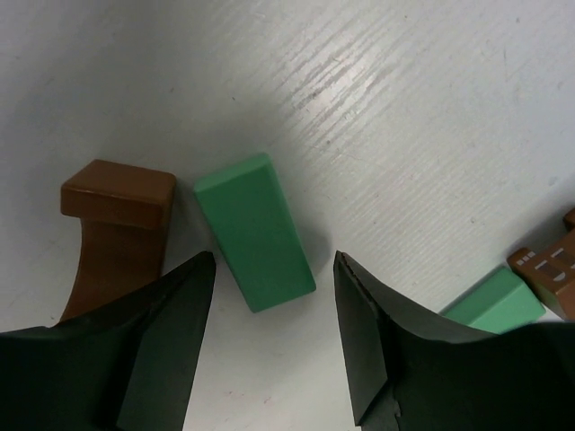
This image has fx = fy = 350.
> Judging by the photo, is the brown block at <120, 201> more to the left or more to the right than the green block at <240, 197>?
Left.
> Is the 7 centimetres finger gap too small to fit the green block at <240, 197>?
No.
